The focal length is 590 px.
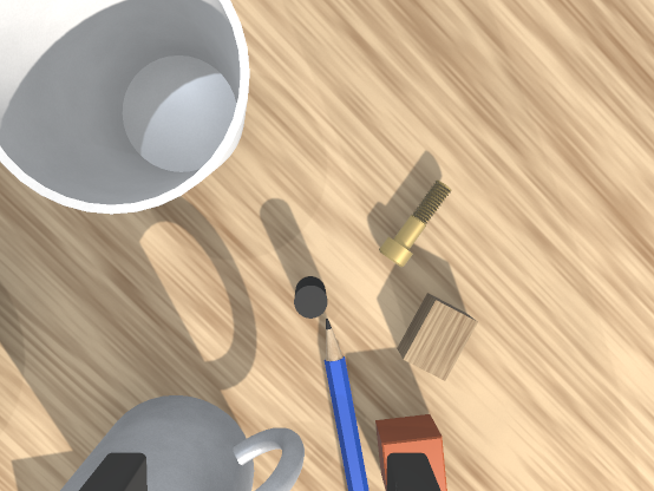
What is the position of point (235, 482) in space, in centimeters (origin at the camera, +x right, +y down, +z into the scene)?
(-4.2, 10.8, 26.9)

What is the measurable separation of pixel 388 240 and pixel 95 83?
0.514 ft

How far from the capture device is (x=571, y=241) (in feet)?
1.023

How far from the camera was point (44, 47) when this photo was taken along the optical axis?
21.9 cm

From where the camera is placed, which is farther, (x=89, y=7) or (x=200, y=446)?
(x=200, y=446)

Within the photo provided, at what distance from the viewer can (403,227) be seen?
0.299 m

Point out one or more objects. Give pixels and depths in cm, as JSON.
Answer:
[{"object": "cap", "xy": [311, 298], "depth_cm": 28.0}, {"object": "bolt", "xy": [414, 226], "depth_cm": 29.6}, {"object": "block", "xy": [436, 336], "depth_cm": 29.3}, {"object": "mug", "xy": [194, 464], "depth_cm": 24.9}, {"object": "cup", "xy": [108, 78], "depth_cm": 27.1}, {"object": "cube", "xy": [412, 440], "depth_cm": 28.9}]

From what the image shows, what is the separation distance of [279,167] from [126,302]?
0.107m

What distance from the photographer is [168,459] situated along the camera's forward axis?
24.3 cm

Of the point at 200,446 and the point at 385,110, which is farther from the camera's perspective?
the point at 385,110

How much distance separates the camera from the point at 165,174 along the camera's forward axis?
0.284 m

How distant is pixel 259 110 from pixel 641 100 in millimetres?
197

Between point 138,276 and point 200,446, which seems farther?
point 138,276

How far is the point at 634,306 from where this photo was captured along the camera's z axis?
316mm

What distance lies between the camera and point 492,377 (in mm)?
317

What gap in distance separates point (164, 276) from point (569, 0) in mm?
251

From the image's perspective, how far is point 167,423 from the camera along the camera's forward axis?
27.6 cm

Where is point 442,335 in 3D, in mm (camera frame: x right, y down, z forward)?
(57, 45, 293)
